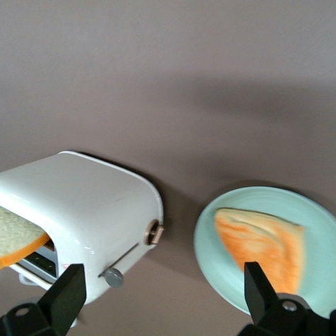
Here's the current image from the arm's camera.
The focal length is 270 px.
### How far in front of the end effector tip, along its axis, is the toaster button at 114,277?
13.6 cm

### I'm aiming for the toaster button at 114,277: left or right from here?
left

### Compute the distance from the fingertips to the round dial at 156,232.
23.8 cm

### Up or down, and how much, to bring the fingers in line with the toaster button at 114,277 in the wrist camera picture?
8.7 cm down

